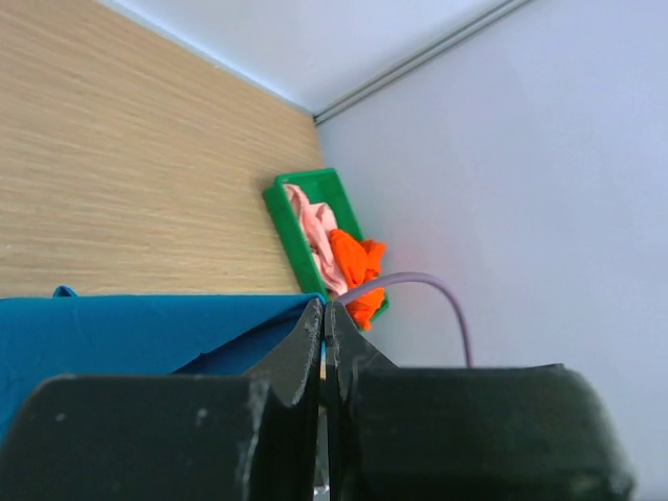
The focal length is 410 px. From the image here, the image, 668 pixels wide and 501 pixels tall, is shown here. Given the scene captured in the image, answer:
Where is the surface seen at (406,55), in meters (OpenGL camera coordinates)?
(0.176, 0.484, -1.001)

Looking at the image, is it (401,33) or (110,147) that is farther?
(401,33)

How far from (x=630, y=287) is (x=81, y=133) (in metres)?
0.942

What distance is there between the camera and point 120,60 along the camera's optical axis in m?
0.659

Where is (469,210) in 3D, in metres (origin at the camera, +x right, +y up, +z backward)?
(0.300, 0.095, -0.916)

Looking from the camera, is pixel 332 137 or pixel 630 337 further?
pixel 332 137

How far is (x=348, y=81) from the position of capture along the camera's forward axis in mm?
1056

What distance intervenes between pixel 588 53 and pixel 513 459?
3.305 feet

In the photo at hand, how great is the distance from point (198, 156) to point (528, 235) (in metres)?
0.669

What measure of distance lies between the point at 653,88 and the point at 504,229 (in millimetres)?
359

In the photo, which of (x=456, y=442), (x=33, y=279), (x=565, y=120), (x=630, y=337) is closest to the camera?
(x=456, y=442)

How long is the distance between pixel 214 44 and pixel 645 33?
83.2 centimetres

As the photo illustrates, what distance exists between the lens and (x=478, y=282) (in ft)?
2.938

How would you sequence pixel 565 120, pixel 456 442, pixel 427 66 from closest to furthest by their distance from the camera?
pixel 456 442 < pixel 565 120 < pixel 427 66

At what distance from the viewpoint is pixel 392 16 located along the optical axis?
0.868 metres

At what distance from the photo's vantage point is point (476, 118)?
3.024 ft

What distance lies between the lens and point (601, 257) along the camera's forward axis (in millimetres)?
769

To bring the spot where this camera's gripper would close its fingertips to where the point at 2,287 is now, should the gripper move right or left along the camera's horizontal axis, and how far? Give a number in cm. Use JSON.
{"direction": "left", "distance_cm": 36.0}

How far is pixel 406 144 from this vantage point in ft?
3.327

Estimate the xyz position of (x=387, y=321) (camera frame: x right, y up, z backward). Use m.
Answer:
(0.130, -0.171, -1.012)

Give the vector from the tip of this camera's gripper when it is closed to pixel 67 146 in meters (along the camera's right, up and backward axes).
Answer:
(-0.358, 0.161, -0.398)

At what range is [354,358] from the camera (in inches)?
3.45

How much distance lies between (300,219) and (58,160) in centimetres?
44.1

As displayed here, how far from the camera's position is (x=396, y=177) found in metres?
1.024

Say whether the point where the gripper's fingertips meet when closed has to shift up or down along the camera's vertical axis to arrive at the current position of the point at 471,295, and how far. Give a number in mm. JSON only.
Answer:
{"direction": "down", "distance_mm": 77}

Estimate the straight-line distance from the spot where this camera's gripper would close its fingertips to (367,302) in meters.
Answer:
0.734

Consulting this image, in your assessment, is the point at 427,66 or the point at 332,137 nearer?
the point at 427,66
